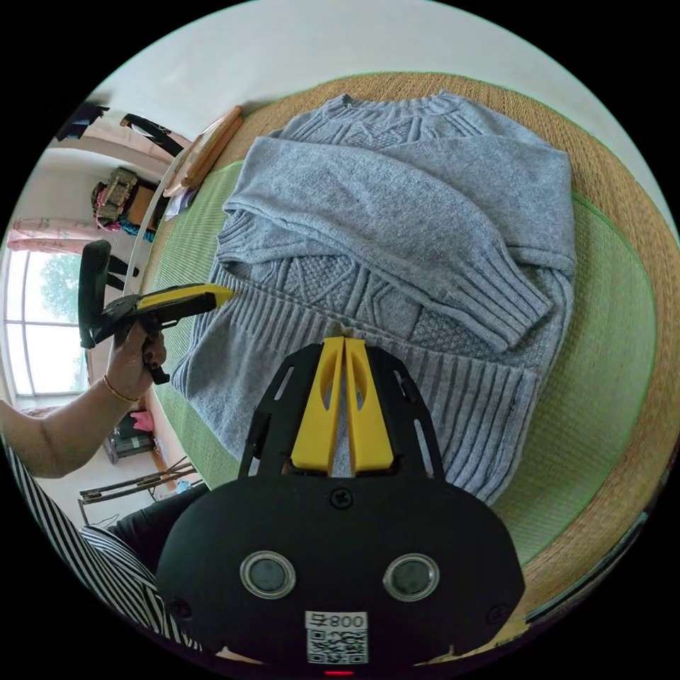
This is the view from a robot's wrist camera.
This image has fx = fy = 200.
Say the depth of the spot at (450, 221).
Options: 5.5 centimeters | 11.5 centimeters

11.5 centimeters

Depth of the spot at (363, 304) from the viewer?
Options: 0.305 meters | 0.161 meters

0.161 meters

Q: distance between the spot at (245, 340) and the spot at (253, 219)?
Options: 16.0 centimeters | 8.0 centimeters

16.0 centimeters

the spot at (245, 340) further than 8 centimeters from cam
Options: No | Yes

Yes

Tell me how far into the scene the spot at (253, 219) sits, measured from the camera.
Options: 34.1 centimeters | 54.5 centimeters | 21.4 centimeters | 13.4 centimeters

21.4 centimeters

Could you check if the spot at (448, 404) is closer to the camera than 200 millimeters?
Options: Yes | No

Yes

